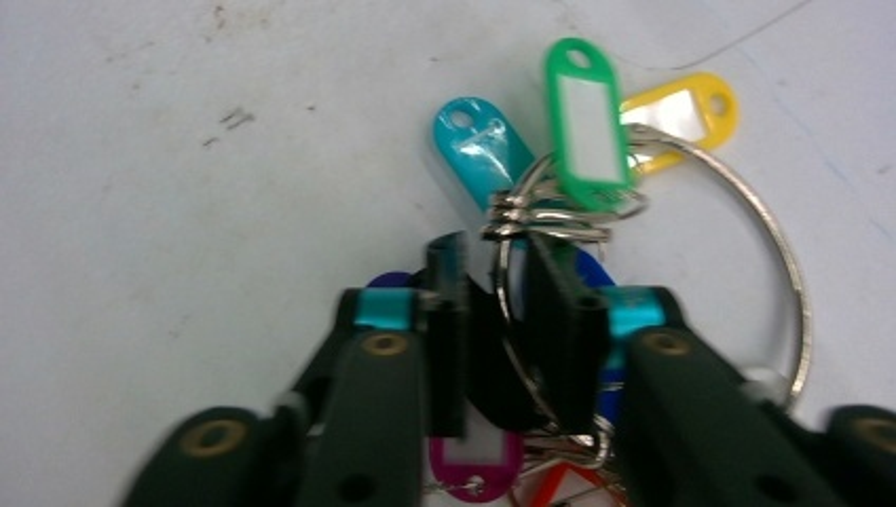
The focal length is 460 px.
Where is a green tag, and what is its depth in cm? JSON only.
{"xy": [594, 176], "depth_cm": 10.1}
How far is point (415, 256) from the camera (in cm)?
12.6
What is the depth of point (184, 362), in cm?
11.9
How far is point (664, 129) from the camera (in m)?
0.132
